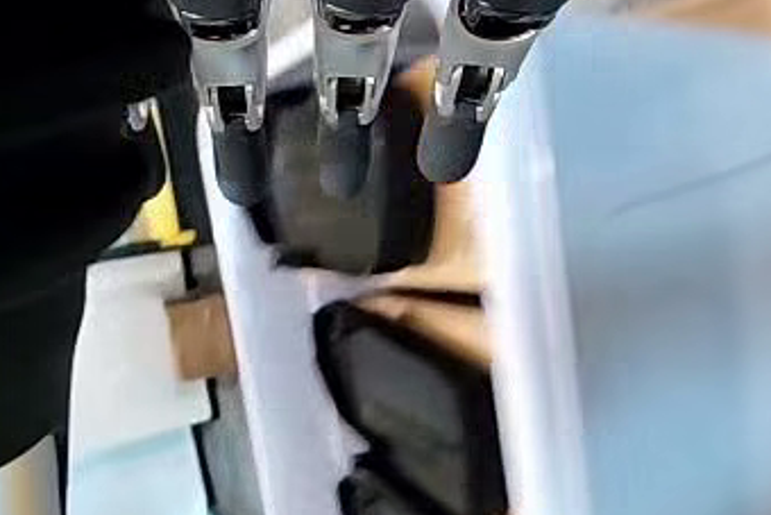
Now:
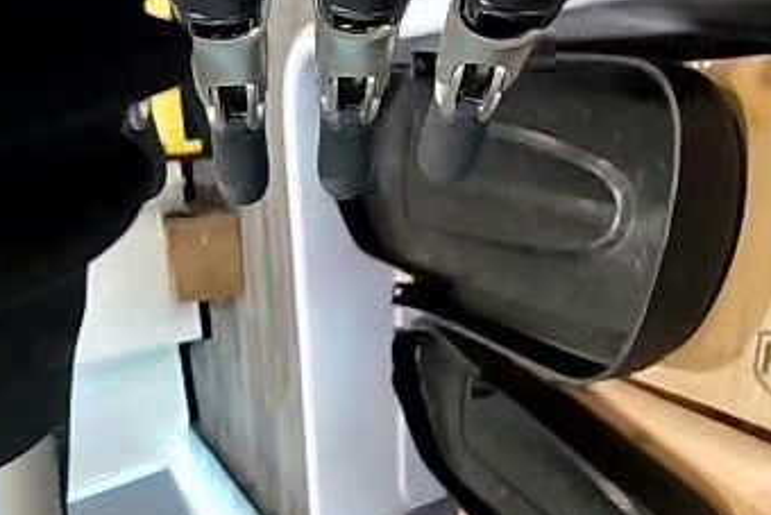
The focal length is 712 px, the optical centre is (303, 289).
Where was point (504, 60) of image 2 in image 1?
on the gripper
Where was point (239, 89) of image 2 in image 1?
on the gripper
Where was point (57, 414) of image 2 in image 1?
on the gripper
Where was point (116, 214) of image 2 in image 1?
on the gripper
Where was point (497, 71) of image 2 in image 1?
on the gripper
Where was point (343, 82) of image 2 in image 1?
on the gripper
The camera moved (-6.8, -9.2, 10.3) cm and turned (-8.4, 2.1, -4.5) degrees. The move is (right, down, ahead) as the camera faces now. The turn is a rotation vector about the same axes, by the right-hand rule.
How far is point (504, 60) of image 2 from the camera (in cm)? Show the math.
In image 1: it moves with the camera, so can't triangulate
Depth ≈ 14.2 cm
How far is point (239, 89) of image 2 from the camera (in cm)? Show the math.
In image 1: it moves with the camera, so can't triangulate
Depth ≈ 15.8 cm
